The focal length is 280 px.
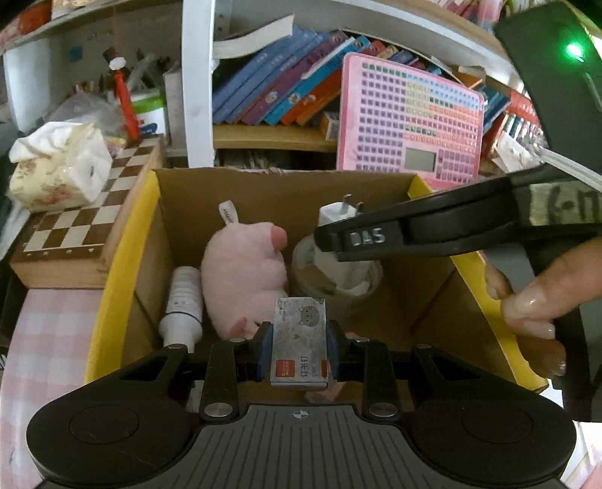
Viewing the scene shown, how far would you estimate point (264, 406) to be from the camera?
0.202 ft

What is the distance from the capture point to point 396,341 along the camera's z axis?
0.247 m

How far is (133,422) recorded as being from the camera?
0.049 meters

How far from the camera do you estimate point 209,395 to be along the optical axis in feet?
0.213

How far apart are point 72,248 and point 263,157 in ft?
1.172

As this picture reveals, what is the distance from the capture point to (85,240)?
0.719 feet

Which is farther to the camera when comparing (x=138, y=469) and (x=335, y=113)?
(x=335, y=113)

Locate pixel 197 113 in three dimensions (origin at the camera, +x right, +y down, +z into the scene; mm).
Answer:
(-149, -208, 341)

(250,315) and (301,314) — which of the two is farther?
(250,315)

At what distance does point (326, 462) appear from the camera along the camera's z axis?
44 mm

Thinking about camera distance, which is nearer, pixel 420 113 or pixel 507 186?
pixel 507 186

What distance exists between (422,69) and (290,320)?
508mm

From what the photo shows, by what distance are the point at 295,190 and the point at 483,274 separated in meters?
0.161

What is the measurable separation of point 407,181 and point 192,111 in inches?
11.94

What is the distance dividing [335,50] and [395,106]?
0.449 feet

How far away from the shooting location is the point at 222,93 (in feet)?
1.311

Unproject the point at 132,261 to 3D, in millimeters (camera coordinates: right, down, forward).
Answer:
(-101, 1, 146)

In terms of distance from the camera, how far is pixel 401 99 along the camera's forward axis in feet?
1.289

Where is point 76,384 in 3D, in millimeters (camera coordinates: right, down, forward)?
(-200, 111, 170)

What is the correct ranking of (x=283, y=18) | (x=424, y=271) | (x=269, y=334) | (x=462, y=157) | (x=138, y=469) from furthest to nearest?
1. (x=462, y=157)
2. (x=283, y=18)
3. (x=424, y=271)
4. (x=269, y=334)
5. (x=138, y=469)

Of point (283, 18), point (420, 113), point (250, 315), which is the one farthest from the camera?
point (420, 113)

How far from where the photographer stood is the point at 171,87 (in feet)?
1.182

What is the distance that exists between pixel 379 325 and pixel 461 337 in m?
0.087
